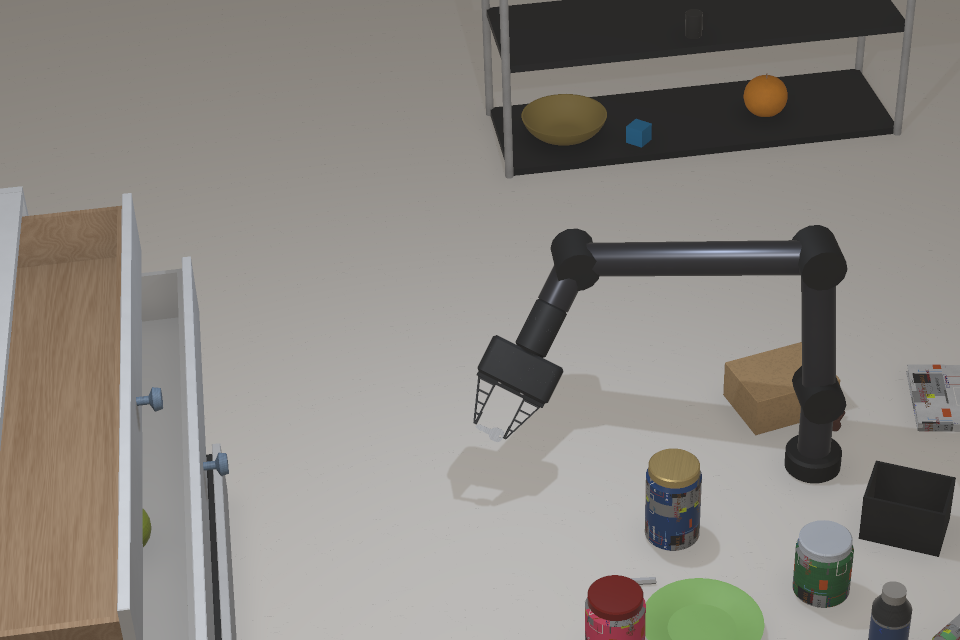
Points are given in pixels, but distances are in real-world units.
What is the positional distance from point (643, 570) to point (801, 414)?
1.060 feet

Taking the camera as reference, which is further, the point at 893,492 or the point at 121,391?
the point at 893,492

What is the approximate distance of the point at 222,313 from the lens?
119.57 inches

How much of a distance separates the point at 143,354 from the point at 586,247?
0.616 metres

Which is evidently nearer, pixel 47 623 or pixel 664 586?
pixel 47 623

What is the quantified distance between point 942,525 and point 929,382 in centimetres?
37.0

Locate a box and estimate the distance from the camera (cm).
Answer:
(765,388), 272.5 cm

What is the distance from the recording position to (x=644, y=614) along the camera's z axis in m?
2.321

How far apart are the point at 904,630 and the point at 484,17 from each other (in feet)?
4.971

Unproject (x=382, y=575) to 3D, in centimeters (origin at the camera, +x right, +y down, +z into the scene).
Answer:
(-13.2, 34.7, 252.8)

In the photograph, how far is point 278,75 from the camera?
12.094ft

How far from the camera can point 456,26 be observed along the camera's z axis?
3.828 m

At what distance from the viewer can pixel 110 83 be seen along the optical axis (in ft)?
12.090

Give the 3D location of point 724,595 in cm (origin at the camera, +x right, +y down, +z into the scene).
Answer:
(32.2, 36.3, 245.6)

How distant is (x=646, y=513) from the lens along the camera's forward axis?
2.536 meters

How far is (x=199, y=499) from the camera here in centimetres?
203.4

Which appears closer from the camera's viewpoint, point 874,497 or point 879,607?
point 879,607

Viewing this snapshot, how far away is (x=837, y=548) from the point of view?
239.9 centimetres
